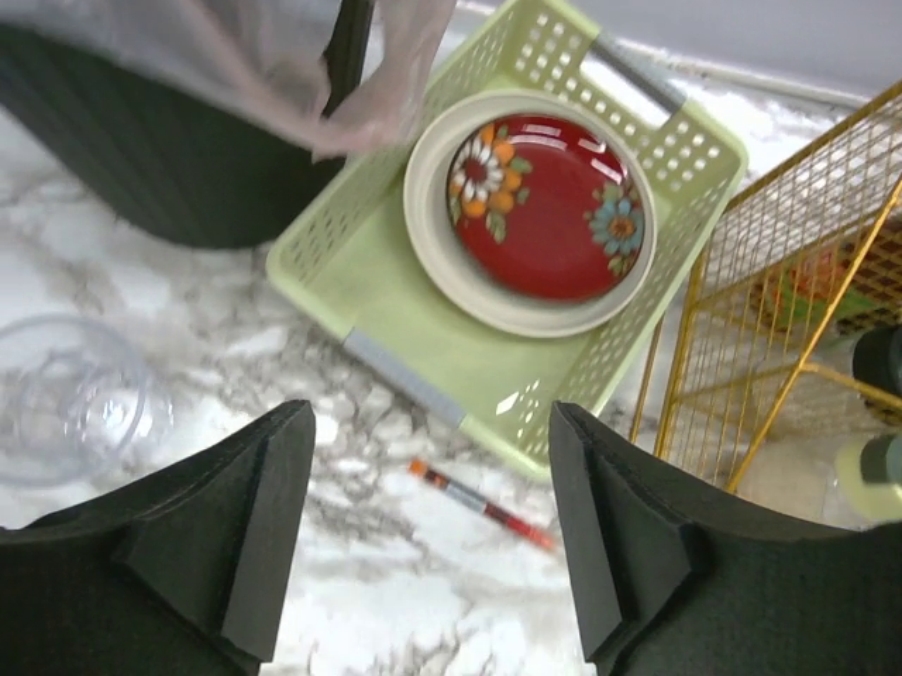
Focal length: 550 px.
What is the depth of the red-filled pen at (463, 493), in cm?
38.8
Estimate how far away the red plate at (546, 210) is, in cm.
41.9
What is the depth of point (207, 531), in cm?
8.4
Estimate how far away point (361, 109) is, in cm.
25.4
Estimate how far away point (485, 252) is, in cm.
40.8
